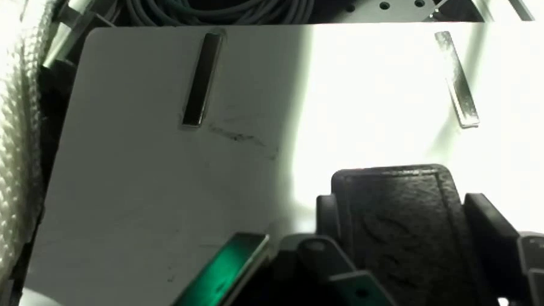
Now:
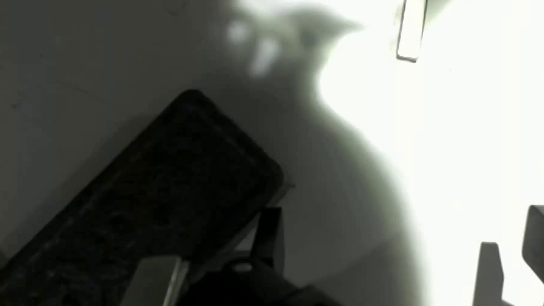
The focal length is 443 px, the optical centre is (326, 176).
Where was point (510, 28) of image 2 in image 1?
[537, 75]
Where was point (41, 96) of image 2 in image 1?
[191, 263]
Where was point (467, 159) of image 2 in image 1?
out of view
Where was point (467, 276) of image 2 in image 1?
out of view
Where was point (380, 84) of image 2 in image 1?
[458, 153]
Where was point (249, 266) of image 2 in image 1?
on the gripper
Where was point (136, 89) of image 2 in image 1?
[266, 229]
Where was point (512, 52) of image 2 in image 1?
out of view
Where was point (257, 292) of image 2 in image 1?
on the gripper
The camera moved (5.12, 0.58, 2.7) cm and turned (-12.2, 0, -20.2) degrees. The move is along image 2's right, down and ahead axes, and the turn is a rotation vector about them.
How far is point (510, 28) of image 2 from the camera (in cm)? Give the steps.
Match in image 1: (537, 75)
Lens distortion: small
Without the rotation = (537, 75) rotated by (12.2, 0, 20.2) degrees = (589, 58)
Parallax in x = 589 - 510 = 79 px
Pixels from centre = 589 - 326 = 263 px
Depth = (focal length * move right - pixels from centre * move ahead) / parallax = (443 * 5.12 - 263 * 2.7) / 79 = (2268.16 - 710.1) / 79 = 1558.06 / 79 = 19.7 cm
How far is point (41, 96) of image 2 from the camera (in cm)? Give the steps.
Match in image 1: (191, 263)
Lens distortion: small
Without the rotation = (191, 263) rotated by (12.2, 0, 20.2) degrees = (187, 118)
Parallax in x = 187 - 41 = 146 px
Pixels from centre = 187 - 326 = -139 px
Depth = (focal length * move right - pixels from centre * move ahead) / parallax = (443 * 5.12 - (-139) * 2.7) / 146 = (2268.16 - (-375.3)) / 146 = 2643.46 / 146 = 18.1 cm
